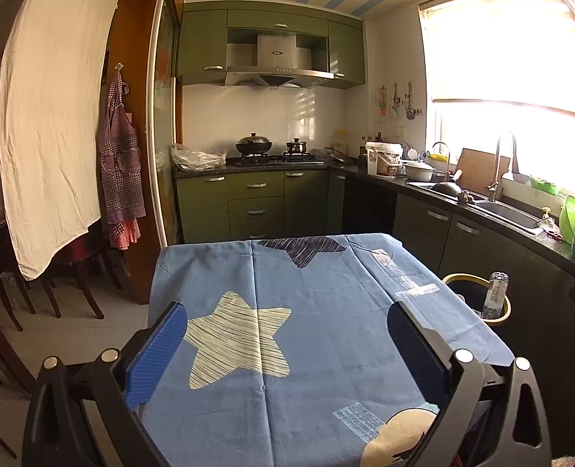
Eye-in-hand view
Judge whether the blue tablecloth at pixel (328, 294) lies more than 20 centimeters away from the camera. True or false? Answer: True
Estimate the distance from the camera to the dark star at pixel (305, 249). (in centimeters) A rough figure will do. Answer: 63
Estimate depth: the point at (363, 210). (in centimeters) A rough figure will do. Answer: 160
Would you say the cream star at pixel (237, 334) lies more than 90 centimeters from where the camera is? True or false? Answer: False
need distance the blue tablecloth at pixel (328, 294) to the cream star at pixel (237, 334)
(in centimeters) A rough figure will do. Answer: 20
Pick the farther one: the point at (222, 122) or the point at (485, 297). Answer: point at (222, 122)
Need to know how much deeper the point at (398, 57) is than the point at (272, 409). (in centimeters) A rough figure will do. Answer: 130
